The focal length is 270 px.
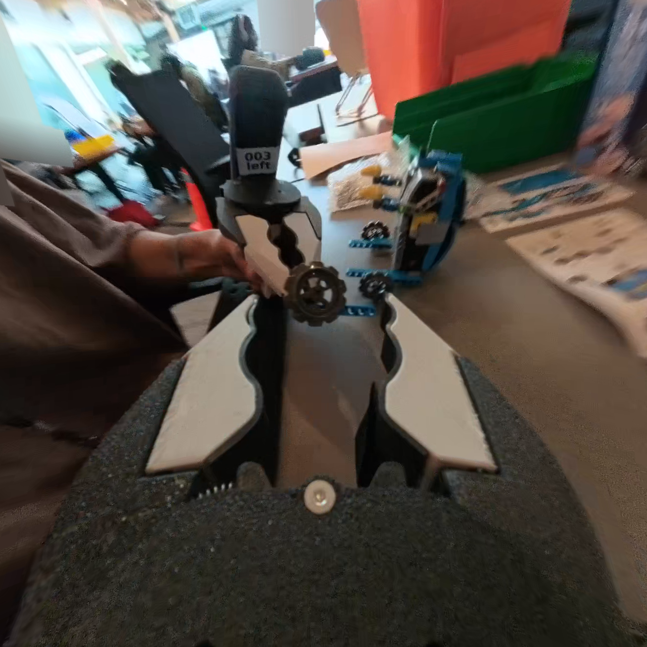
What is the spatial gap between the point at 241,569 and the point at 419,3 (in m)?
0.773

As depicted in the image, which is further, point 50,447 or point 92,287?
point 92,287

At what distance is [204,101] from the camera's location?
343.4 centimetres

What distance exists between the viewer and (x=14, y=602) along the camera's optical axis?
0.556ft

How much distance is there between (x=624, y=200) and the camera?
1.100ft

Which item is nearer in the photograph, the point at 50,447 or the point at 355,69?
the point at 50,447

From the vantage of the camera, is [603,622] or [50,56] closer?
[603,622]

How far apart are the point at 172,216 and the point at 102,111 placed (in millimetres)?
3066

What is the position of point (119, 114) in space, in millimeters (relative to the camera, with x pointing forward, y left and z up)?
(3996, 3004, 3073)

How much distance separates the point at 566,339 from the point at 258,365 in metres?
0.279

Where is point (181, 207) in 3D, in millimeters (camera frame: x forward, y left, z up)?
(3159, 1649, 1347)

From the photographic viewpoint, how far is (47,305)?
0.266m

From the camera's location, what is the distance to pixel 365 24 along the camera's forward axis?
2.307 ft

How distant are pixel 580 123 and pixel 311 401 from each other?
58.2 centimetres

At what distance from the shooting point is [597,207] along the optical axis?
0.340 metres

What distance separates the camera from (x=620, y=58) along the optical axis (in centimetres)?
32.3

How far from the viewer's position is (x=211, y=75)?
3.895m
